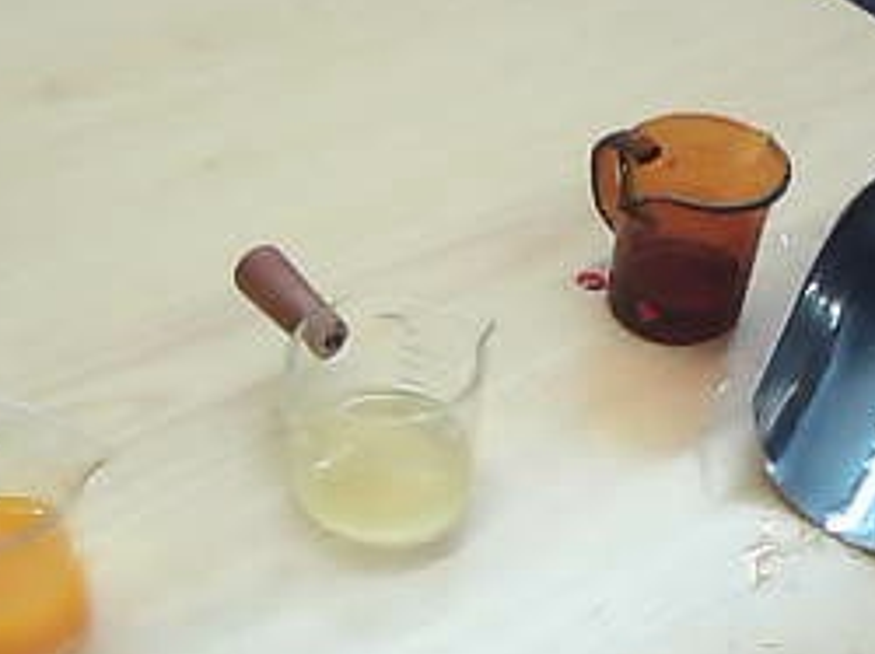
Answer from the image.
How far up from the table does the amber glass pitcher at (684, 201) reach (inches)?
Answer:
The amber glass pitcher at (684, 201) rises 2.4 in from the table.
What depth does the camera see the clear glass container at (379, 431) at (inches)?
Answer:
From where the picture was taken, the clear glass container at (379, 431) is about 19.6 in away.
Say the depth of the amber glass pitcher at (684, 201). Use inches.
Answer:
In camera coordinates, the amber glass pitcher at (684, 201) has a depth of 20.7 in.
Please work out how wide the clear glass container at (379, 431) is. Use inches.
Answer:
The span of the clear glass container at (379, 431) from edge to edge is 2.4 in.
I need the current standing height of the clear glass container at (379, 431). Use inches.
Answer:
As it sits, the clear glass container at (379, 431) is 1.7 in tall.
